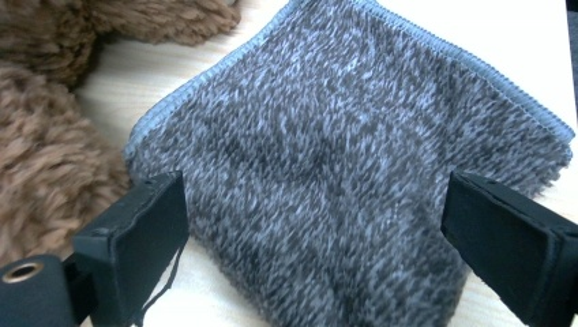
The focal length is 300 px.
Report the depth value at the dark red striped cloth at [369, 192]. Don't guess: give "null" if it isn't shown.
null

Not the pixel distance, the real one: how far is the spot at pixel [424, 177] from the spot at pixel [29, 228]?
0.133 m.

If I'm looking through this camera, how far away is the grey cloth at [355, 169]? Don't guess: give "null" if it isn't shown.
0.119 m.

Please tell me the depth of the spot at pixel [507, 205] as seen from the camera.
0.068 m.

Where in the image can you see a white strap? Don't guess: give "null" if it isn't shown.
null

